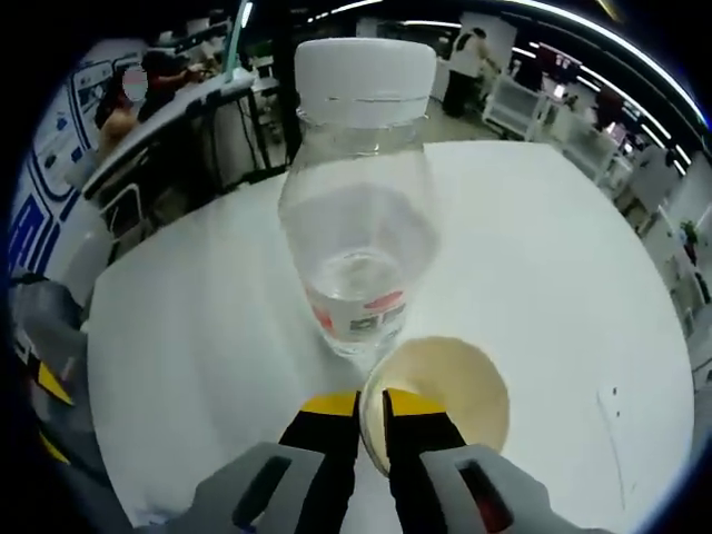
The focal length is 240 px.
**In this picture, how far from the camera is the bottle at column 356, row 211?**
Roughly 2.2 inches.

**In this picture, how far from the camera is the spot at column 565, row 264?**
Roughly 9.2 inches.

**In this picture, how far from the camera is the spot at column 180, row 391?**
Roughly 5.6 inches.

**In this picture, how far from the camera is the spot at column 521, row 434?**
Roughly 5.3 inches.

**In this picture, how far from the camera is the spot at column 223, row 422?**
Roughly 5.3 inches.

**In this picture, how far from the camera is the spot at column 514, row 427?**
Roughly 5.4 inches.

